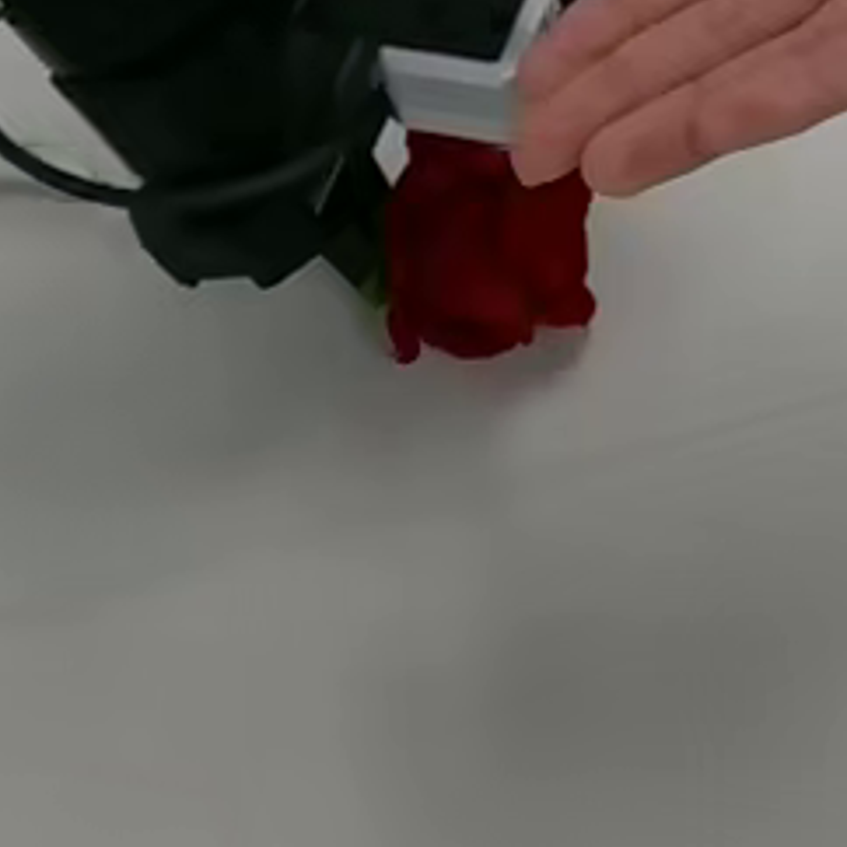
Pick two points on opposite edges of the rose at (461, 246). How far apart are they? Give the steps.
Actual size ≈ 6.5 cm
Opposite edges: (385, 249), (584, 242)
Apparent size = √((584 - 385)² + (249 - 242)²) = 199 px
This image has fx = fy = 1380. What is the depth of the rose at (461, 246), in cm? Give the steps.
Depth = focal length × actual size / apparent size = 1380 × 6.5 / 199 = 45.1 cm
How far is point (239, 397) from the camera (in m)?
0.48
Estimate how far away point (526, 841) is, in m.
0.40
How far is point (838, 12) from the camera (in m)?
0.29
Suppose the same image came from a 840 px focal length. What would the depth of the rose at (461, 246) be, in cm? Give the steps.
Depth = focal length × actual size / apparent size = 840 × 6.5 / 199 = 27.4 cm
